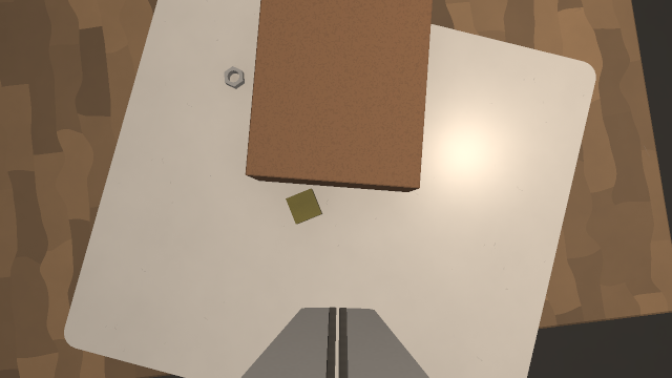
Required end-effector translation to the surface at (163, 59)? (in mm) Format: JSON Use signs: + is right and down and forward. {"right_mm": -162, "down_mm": -4, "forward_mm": 350}
How far in the gripper's pointing direction does the box near (340, 93) lie beyond the fingertips? (in mm) Format: JSON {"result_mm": 273}
Robot, how far are your fingertips from the surface at (248, 193)? (in mm) Format: JSON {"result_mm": 324}
From where the fingers are now, what move reaches the surface at (9, 340)? Give all three directions. (in mm) Format: JSON Count right and down and forward as positive. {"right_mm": -291, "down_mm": 221, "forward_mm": 236}
What is the distance that the fingertips are from the nut? (in mm) Format: JSON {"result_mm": 355}
Is the separation between the block near (303, 206) and the tool tip below 500 millimetres? Format: JSON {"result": true}
